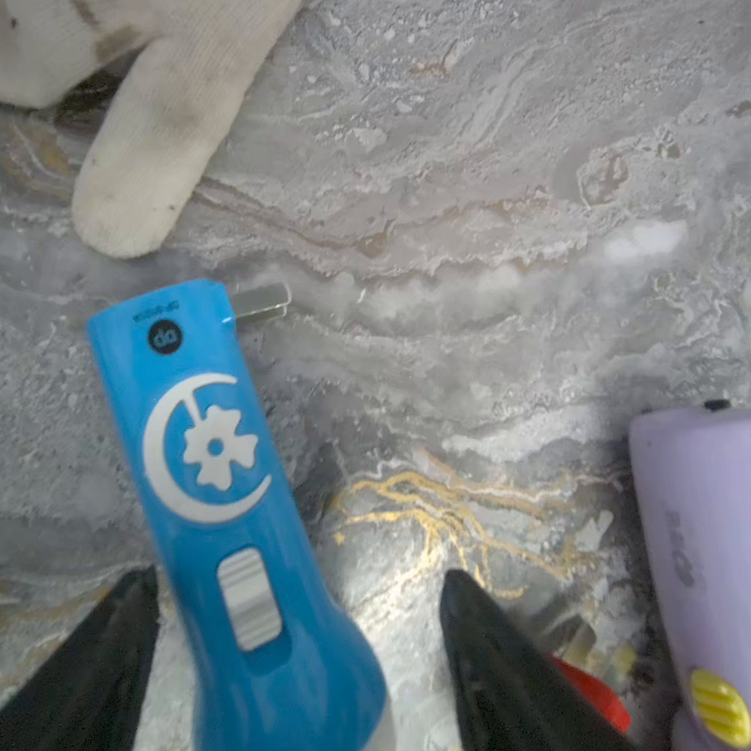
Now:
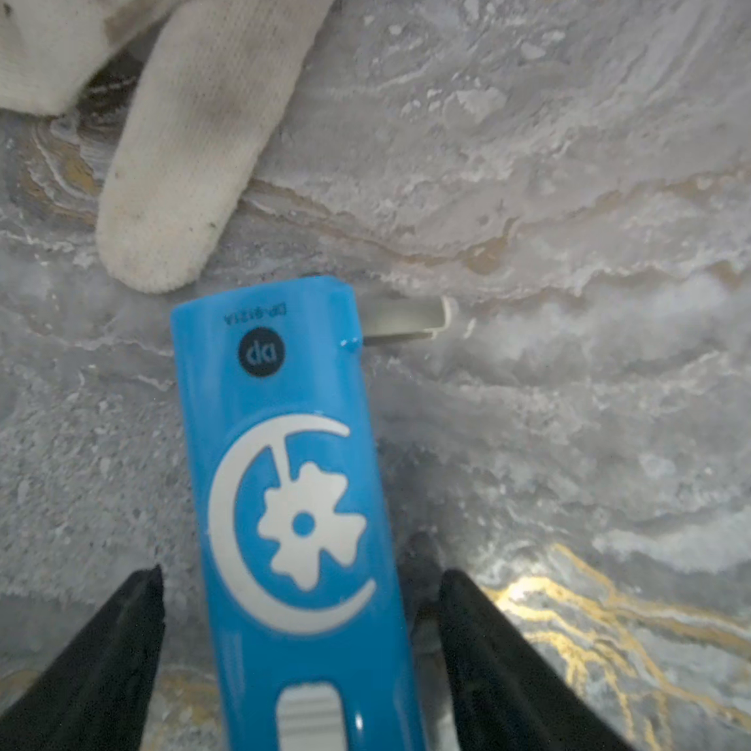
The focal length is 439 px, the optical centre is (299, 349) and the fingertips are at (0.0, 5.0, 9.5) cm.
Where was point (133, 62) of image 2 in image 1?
[106, 75]
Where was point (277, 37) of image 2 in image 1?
[228, 73]
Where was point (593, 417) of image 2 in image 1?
[441, 359]
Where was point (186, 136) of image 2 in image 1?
[153, 137]
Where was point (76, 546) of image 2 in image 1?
[44, 469]
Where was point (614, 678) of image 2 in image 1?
[455, 538]
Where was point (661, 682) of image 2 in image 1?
[484, 538]
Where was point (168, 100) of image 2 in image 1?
[141, 109]
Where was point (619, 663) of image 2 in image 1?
[459, 527]
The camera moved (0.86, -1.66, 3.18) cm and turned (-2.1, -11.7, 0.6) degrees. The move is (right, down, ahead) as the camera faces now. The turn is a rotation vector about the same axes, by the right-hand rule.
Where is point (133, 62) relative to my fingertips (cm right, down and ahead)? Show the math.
In image 1: (106, 75)
Lens distortion: small
With the camera's turn undone = (106, 75) rotated by (2.1, 11.7, -0.6) degrees = (200, 73)
Parallax in x = 200 - 133 = 67 px
Pixels from centre = 200 - 299 = -99 px
Depth = (focal length × move right - pixels from centre × move ahead) / parallax = (439 × 0.86 - (-99) × 3.18) / 67 = (377.54 - (-314.82)) / 67 = 692.36 / 67 = 10.3 cm
Right of the camera ≈ -3.9 cm
Down from the camera ≈ -6.3 cm
Offset = (right, down, depth) - fingertips = (-3.9, -6.3, 10.3) - (0.0, 5.0, 9.5) = (-3.9, -11.3, 0.8) cm
If I closed now, would that point be between the fingertips? no
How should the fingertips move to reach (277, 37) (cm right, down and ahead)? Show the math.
In image 1: (228, 73)
Lens distortion: small
With the camera's turn undone = (228, 73) rotated by (2.1, 11.7, -0.6) degrees = (315, 54)
Parallax in x = 315 - 277 = 38 px
Pixels from centre = 315 - 299 = 16 px
Depth = (focal length × move right - pixels from centre × move ahead) / parallax = (439 × 0.86 - 16 × 3.18) / 38 = (377.54 - 50.88) / 38 = 326.66 / 38 = 8.6 cm
Right of the camera ≈ -0.4 cm
Down from the camera ≈ -5.7 cm
Offset = (right, down, depth) - fingertips = (-0.4, -5.7, 8.6) - (0.0, 5.0, 9.5) = (-0.4, -10.7, -0.9) cm
If I closed now, would that point be between the fingertips? no
